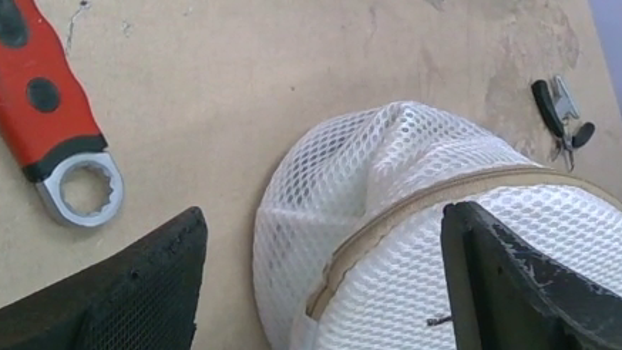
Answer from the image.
Measure how far the laundry bag at <393, 161> is from the gripper's fingertips.
130 mm
Test item: indicate whether the metal wrench at <3, 37> is located left or right of the gripper.
left
Depth reading at the metal wrench at <3, 37>?
230 mm
